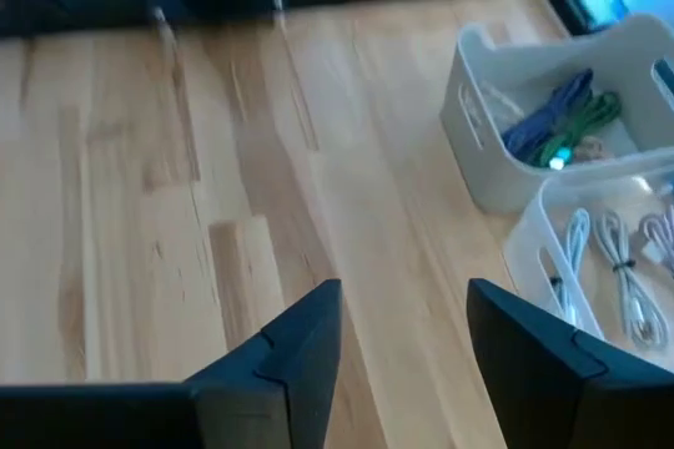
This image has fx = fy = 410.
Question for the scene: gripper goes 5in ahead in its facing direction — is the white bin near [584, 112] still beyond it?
yes
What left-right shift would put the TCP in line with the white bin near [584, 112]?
right by 7.1in
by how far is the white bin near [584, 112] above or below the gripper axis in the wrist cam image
up by 0.9in
